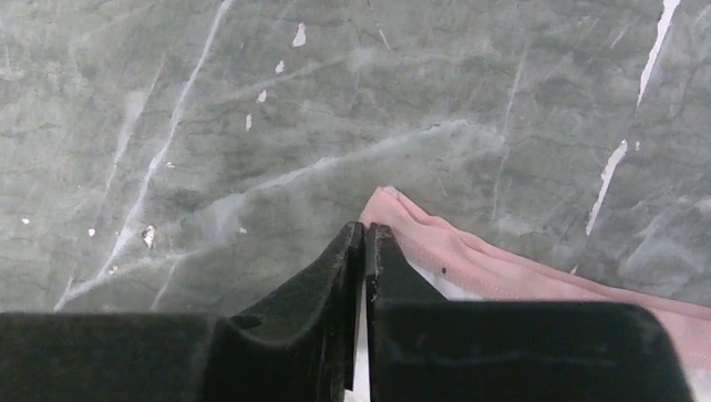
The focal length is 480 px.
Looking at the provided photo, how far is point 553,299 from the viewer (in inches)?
6.13

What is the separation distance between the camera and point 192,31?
0.144 meters

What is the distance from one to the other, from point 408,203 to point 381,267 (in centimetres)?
4.6

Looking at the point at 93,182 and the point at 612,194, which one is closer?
the point at 612,194

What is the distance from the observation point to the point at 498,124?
14.0 centimetres

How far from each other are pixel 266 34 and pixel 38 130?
0.268 feet

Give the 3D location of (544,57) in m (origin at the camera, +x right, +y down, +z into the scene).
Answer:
(0.055, -0.042, 0.133)

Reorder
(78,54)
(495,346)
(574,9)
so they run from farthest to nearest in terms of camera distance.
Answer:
(78,54), (574,9), (495,346)

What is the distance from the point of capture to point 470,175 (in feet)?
0.477

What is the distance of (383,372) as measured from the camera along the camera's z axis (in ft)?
0.105

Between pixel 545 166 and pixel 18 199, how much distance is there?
17.2cm

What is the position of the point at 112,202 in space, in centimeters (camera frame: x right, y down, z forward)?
(-8.0, 0.0, 16.3)

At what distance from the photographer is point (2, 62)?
0.154 meters

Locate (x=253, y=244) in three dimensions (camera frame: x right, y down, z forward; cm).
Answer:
(-3.3, 1.4, 16.1)

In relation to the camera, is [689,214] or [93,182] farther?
[93,182]

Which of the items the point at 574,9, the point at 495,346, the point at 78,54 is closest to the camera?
the point at 495,346

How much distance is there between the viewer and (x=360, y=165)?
149 millimetres

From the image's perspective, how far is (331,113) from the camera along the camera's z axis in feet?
0.478

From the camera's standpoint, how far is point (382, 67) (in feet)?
0.460

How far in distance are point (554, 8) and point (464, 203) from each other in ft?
0.204

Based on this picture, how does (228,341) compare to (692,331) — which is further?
(692,331)

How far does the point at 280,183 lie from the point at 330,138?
2.2cm
